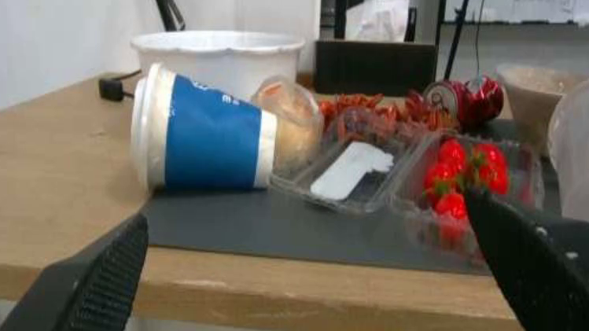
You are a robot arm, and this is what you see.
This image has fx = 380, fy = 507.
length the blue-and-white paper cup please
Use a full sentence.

Measured end to end, the blue-and-white paper cup is approximately 119 millimetres.

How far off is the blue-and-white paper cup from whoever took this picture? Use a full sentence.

Relative to the camera, the blue-and-white paper cup sits at a depth of 314 millimetres.

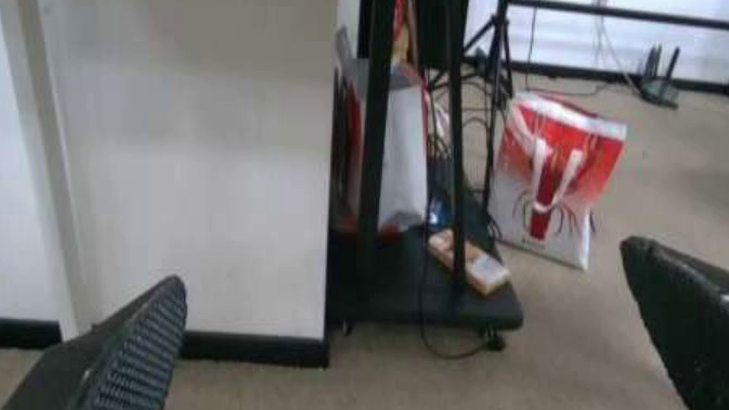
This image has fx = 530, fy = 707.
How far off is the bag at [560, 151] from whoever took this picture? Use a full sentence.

Relative to the camera, the bag at [560, 151] sits at a depth of 1307 millimetres.

